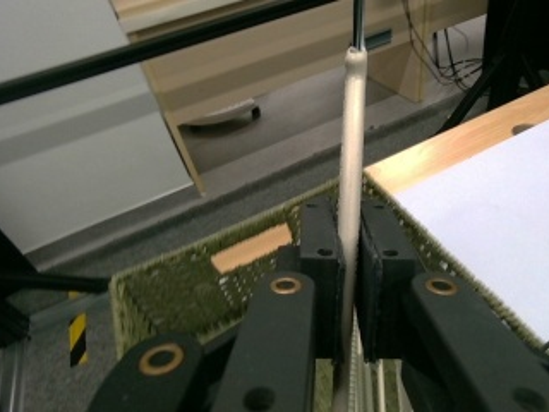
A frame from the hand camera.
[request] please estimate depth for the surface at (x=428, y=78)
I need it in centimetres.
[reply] Roughly 177.9 centimetres.
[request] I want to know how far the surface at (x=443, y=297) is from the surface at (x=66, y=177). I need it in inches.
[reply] Looks like 58.7 inches.
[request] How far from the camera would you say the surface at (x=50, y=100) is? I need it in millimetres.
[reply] About 1197 millimetres.
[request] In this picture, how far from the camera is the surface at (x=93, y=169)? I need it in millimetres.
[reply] Looks like 1368 millimetres.
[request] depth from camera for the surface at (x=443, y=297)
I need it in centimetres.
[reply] I'd estimate 6.3 centimetres.
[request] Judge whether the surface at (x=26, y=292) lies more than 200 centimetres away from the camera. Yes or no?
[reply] no
